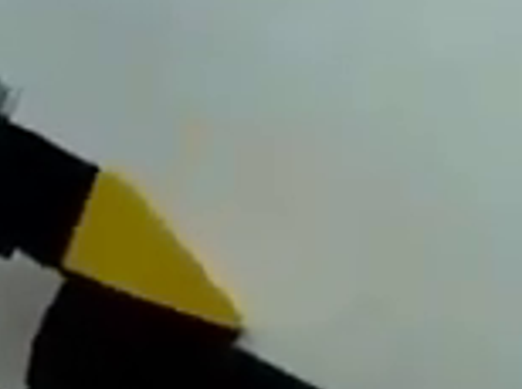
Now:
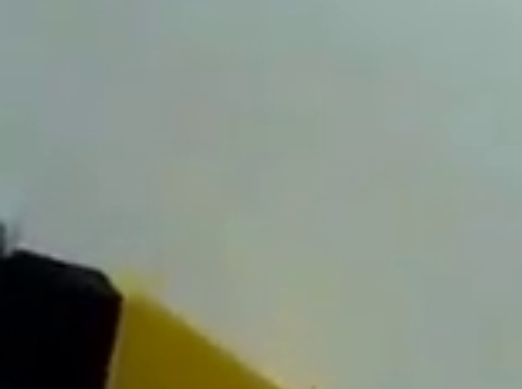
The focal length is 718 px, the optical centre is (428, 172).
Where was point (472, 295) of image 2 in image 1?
[407, 230]
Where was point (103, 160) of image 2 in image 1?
[78, 116]
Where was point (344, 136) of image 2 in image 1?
[300, 95]
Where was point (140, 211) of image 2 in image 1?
[108, 160]
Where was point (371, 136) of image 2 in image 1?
[324, 95]
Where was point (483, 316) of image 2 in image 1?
[416, 248]
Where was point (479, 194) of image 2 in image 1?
[418, 143]
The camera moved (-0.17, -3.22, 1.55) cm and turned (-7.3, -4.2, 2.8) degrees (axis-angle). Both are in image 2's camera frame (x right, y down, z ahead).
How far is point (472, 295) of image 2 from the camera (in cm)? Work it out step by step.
Same point in image 1: (407, 230)
Lens distortion: small
Corrected for the turn = (407, 230) rotated by (7.3, 4.2, -2.8) degrees = (460, 138)
Disparity in y = 138 − 295 = -157 px
Pixels from centre = 138 − 172 = -34 px
Depth = (focal length × move down − pixels from centre × move ahead) / disparity = (718 × (-3.22) − (-34) × 1.55) / (-157) = (-2311.96 − (-52.7)) / (-157) = -2259.26 / (-157) = 14.4 cm
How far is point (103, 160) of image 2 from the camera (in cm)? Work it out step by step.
Same point in image 1: (78, 116)
Lens distortion: too large to triangulate
Depth by eye ≈ 17.6 cm
